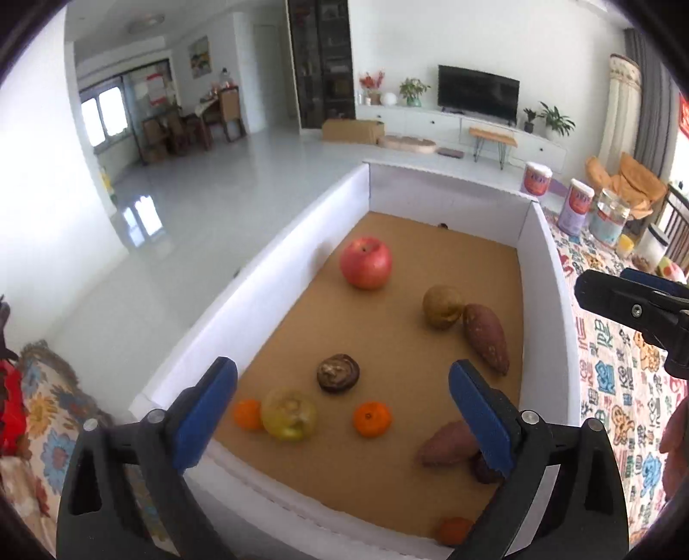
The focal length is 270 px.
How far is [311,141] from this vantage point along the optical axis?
110.75 inches

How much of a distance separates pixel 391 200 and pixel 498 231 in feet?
0.66

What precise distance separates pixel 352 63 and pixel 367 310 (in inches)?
122.38

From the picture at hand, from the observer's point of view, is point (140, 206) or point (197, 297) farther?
point (140, 206)

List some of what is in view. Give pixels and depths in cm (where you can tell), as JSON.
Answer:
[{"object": "sweet potato", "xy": [485, 338], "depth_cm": 24.7}, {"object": "white cardboard box", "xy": [267, 276], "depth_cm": 26.4}, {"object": "patterned tablecloth", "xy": [612, 388]}, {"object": "small orange", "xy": [248, 414], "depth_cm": 21.8}]

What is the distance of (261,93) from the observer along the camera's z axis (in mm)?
3311

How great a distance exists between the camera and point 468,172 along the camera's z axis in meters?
1.98

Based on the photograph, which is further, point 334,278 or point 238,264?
point 238,264

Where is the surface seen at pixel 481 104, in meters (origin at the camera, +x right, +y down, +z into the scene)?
(1.458, -1.870, 2.005)

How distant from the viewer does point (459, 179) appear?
14.74 inches

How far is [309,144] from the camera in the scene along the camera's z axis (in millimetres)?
2742

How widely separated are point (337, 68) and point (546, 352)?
10.934 ft

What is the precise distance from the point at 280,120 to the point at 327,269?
15.023ft

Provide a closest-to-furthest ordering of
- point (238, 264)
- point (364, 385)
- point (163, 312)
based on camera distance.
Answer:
1. point (364, 385)
2. point (163, 312)
3. point (238, 264)

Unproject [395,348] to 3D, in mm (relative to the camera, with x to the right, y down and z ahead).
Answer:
(60, 70, 282)

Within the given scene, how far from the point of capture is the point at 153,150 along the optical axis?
346.6cm

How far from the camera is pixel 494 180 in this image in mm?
1883

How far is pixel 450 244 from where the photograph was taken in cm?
40.5
